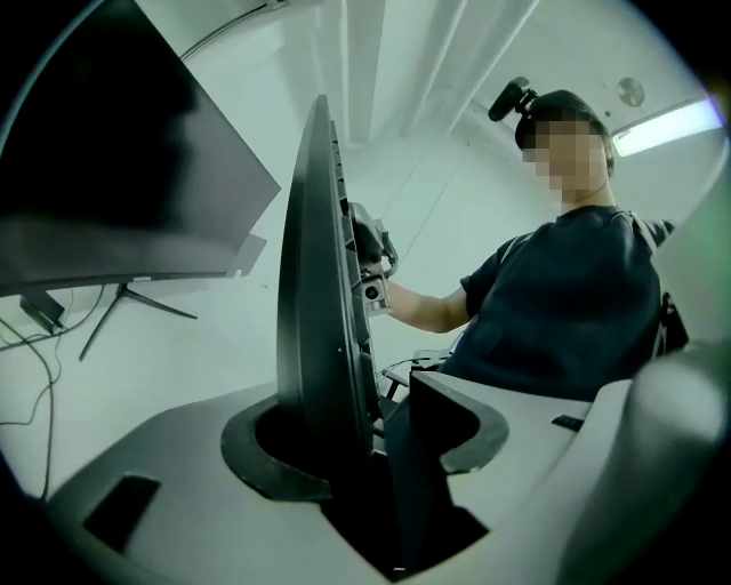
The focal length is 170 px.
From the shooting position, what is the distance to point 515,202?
123.9 cm

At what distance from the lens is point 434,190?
3.985 ft

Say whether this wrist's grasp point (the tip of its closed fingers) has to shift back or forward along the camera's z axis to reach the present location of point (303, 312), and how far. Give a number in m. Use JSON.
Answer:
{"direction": "back", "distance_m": 0.035}

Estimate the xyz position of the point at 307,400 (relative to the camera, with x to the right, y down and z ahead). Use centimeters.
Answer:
(-2.3, 4.4, 6.1)

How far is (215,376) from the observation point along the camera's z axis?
0.290 metres

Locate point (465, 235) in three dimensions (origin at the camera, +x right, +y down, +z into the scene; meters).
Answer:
(0.825, -0.458, 1.267)

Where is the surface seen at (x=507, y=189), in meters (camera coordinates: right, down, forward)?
(1.352, -0.973, 1.218)

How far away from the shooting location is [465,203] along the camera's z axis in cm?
123.8

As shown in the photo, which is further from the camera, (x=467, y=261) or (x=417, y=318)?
(x=467, y=261)

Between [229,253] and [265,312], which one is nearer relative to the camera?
[229,253]

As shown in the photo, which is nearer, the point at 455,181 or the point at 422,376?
the point at 422,376

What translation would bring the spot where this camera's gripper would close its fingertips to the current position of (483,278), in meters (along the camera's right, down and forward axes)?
(0.267, -0.085, 0.244)

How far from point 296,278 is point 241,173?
45.0cm

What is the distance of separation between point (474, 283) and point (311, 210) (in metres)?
0.404

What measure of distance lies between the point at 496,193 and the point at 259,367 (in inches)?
79.68

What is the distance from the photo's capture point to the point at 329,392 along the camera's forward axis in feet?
0.204

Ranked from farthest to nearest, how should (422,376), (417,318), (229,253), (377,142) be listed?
(377,142) → (229,253) → (417,318) → (422,376)

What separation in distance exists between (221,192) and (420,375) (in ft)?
1.662

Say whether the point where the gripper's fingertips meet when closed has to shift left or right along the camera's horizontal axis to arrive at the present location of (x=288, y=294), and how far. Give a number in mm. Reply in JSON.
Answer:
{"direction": "left", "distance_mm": 45}

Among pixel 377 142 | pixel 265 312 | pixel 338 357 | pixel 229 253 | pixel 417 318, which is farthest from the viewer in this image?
pixel 377 142

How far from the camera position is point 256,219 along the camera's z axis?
0.502m

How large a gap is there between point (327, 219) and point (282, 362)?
0.077m

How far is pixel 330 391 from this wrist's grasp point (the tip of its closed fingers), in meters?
0.054

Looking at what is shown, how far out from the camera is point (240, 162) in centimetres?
29.1

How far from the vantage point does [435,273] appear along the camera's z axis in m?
1.290

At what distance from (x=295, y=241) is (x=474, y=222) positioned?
1.612 metres

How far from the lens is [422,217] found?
4.070 feet
